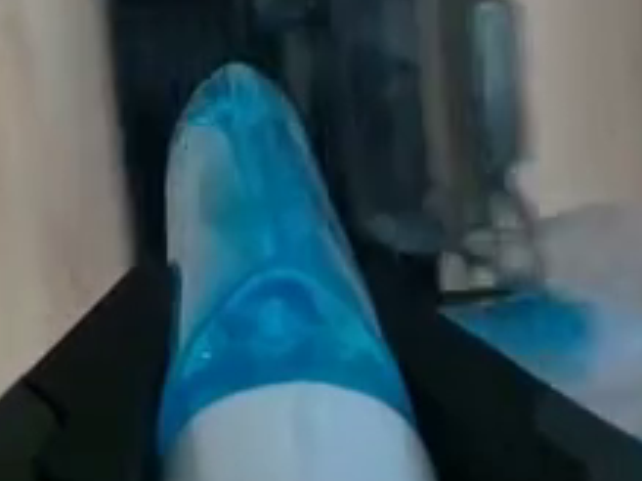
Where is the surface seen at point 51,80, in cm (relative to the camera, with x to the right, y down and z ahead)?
(-7.6, -4.5, 25.7)

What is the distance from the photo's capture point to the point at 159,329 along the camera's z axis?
86mm

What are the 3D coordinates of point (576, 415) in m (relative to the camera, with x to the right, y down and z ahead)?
(0.018, 0.013, 0.076)

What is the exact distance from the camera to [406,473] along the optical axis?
70mm

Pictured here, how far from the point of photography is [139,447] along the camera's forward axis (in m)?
0.066

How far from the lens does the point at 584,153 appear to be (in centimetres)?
28.4

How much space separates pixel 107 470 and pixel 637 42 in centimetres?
25.3

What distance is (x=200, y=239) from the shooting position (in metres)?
0.102

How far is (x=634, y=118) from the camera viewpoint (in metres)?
0.285

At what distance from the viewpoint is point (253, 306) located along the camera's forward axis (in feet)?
0.274

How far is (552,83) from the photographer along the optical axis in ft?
0.917

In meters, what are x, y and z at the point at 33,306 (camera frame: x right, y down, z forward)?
(-0.082, 0.019, 0.265)

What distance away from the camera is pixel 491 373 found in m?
0.081
